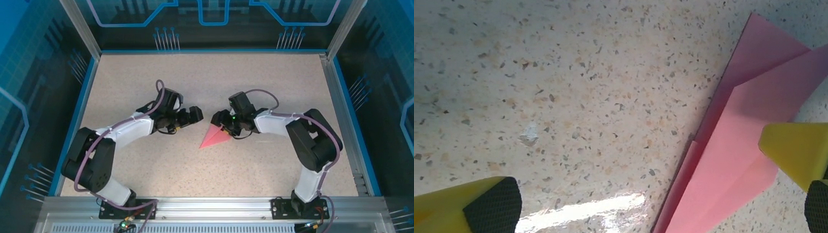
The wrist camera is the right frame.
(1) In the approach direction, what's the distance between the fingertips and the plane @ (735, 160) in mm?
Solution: 95
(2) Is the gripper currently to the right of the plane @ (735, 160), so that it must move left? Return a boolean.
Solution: False
